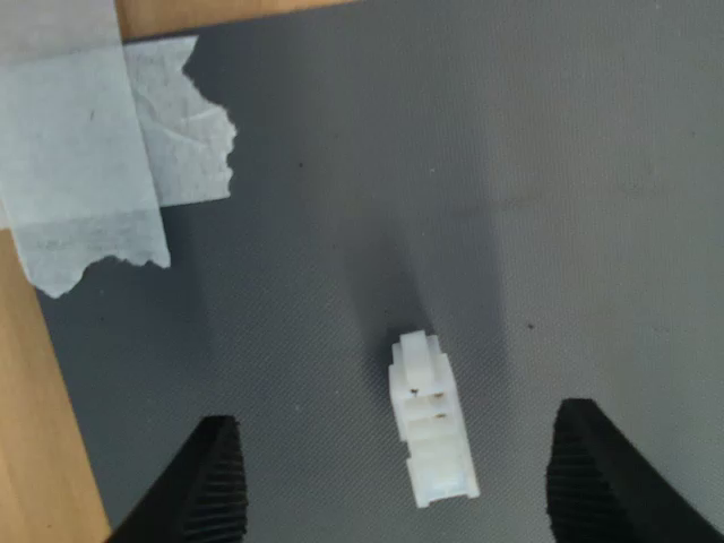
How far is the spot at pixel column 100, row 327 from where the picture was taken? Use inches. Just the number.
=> 5.7
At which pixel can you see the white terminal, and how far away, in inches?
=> column 430, row 430, 4.9 inches
